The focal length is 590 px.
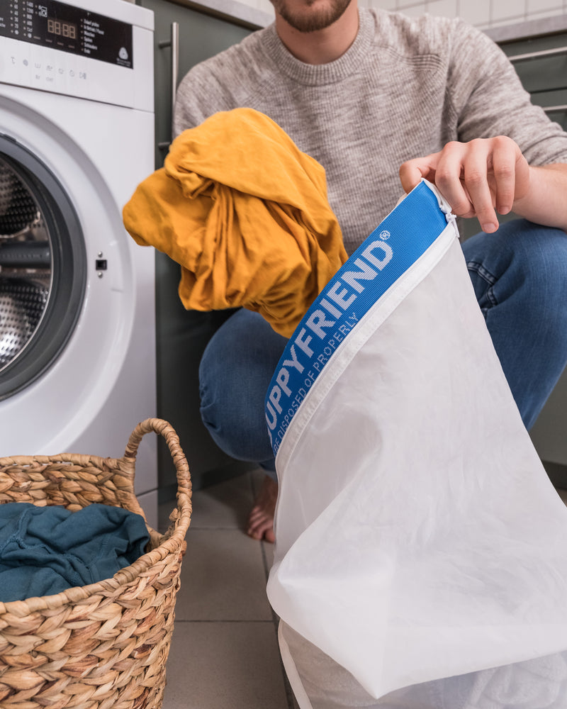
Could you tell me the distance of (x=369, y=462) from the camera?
509 millimetres

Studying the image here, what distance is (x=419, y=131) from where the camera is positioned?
0.91 m

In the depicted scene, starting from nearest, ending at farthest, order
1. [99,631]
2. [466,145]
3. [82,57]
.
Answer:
[99,631] → [466,145] → [82,57]

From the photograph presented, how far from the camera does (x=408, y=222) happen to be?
0.53 meters

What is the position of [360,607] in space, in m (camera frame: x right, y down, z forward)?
(0.06, 0.21, 0.50)

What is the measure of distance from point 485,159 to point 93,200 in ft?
1.83

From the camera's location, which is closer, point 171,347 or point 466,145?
point 466,145

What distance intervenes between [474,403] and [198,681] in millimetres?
489

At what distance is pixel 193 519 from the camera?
1138 mm

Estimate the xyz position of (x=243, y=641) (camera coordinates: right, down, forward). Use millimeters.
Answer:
(-54, 389, 806)

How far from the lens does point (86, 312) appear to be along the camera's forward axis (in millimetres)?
876

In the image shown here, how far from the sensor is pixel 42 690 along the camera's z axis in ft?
1.55

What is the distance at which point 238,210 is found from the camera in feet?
2.08

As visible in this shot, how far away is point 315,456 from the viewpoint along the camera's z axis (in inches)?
21.7

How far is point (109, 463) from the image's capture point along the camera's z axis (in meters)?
0.74

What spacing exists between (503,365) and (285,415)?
0.36 meters

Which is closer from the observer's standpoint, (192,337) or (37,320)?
(37,320)

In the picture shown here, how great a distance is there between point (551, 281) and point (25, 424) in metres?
0.72

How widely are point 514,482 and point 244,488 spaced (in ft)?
2.69

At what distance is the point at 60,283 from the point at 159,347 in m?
0.21

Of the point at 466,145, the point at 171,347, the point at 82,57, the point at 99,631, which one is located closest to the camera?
the point at 99,631

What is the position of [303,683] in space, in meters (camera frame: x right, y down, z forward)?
(0.02, 0.32, 0.58)

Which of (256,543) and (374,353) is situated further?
(256,543)
